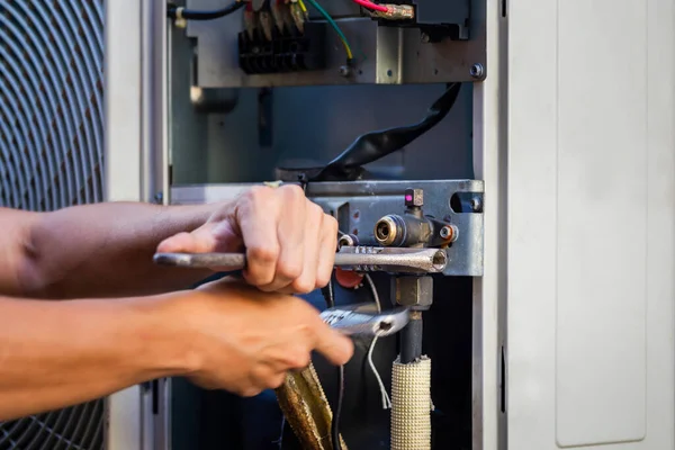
Please tell me how long the open-end wrench at pixel (341, 259) is.
a. 14 centimeters
b. 8 centimeters
c. 24 centimeters

c

What distance is the metal bracket at pixel (378, 205) from the camera at?
a. 114 centimeters
b. 61 centimeters

a

Okay, and how long is the metal bracket at pixel (378, 205)?
a. 27 centimeters
b. 18 centimeters

a

So how far is the metal bracket at pixel (378, 205) from the open-end wrench at pixel (341, 259)?
a. 16 centimeters
b. 24 centimeters

a

